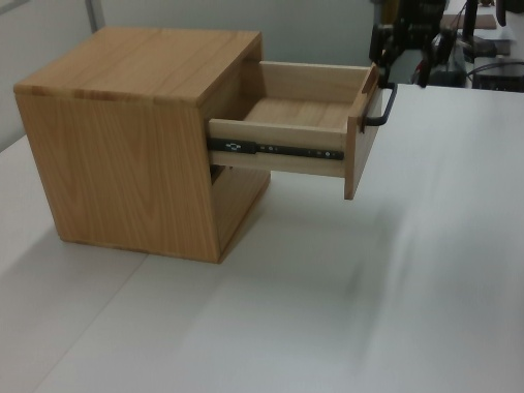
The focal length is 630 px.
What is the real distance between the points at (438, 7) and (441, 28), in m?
0.064
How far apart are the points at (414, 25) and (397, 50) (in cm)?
4.6
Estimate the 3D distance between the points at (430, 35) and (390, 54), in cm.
7.1
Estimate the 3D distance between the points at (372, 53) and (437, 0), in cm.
13.0
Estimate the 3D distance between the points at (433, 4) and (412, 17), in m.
0.035
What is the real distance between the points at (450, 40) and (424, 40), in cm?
5.1
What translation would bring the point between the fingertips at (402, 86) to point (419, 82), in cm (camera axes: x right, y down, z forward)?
3.1, -1.0, 0.9
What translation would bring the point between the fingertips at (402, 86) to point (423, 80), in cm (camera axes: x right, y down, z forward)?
3.5, -1.0, -0.5
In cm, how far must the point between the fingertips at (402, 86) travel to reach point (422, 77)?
3.7
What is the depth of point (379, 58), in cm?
104.5
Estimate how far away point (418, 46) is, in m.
1.049
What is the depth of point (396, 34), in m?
1.029
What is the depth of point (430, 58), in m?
1.067
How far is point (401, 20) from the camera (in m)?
1.016
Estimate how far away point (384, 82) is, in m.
1.076
